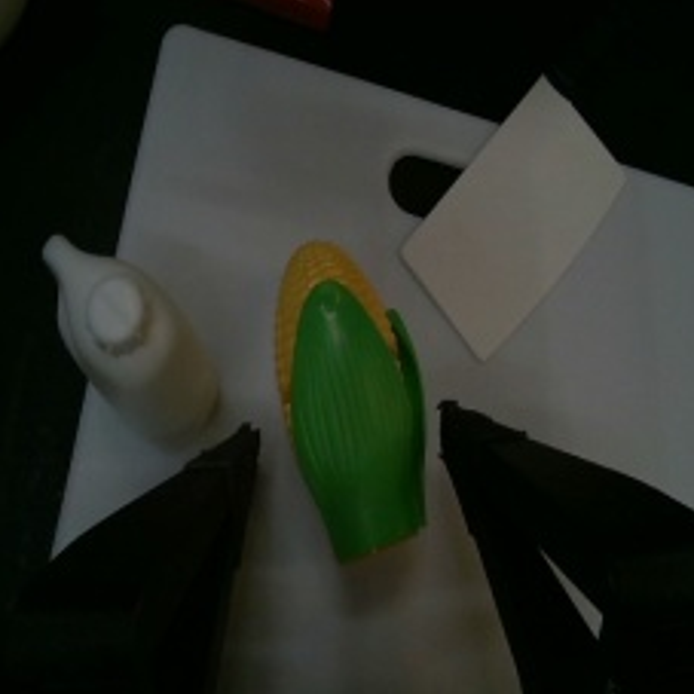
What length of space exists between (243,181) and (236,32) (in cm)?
5.1

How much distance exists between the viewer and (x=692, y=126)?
226mm

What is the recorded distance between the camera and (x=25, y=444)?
0.488ft

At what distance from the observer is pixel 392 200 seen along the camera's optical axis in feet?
0.618

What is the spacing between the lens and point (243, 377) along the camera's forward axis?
0.164 m

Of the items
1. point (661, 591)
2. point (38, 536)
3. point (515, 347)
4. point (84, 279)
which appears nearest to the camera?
point (661, 591)

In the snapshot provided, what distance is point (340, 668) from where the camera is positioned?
152mm

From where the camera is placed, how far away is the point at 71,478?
148 millimetres

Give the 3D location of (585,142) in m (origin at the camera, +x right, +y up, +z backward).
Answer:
(0.104, 0.067, -0.210)

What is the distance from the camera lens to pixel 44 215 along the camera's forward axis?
0.538 ft

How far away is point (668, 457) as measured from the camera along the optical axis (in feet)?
0.621

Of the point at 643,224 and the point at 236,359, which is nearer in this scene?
the point at 236,359

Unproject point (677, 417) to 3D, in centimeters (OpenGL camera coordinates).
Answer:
(13.4, -2.1, -19.4)

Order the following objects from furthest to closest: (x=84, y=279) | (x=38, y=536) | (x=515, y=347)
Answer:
(x=515, y=347) > (x=38, y=536) > (x=84, y=279)

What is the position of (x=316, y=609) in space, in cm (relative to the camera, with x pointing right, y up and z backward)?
(-1.0, -6.4, -15.4)

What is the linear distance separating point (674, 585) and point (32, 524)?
0.164 m

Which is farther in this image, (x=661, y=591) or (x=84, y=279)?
(x=84, y=279)

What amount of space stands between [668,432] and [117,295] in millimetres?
202

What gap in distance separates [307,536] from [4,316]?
114 mm

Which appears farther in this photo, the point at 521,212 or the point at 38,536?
the point at 521,212

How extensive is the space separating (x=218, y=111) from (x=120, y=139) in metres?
0.036

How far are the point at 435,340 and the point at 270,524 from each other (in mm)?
78

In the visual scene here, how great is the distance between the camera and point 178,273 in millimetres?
167
